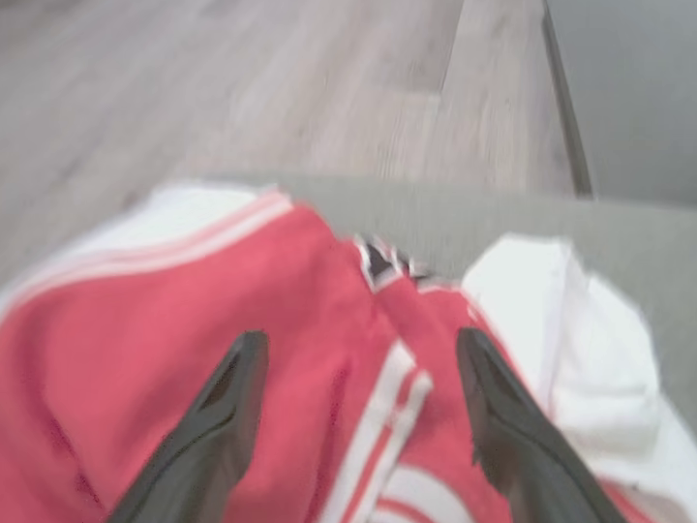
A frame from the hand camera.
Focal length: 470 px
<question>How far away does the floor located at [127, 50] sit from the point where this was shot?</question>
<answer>Around 146 cm</answer>
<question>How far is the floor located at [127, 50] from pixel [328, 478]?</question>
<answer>Around 164 cm</answer>
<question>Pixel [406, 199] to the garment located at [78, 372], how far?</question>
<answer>Around 20 cm</answer>
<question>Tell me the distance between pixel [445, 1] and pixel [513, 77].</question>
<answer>Around 58 cm</answer>
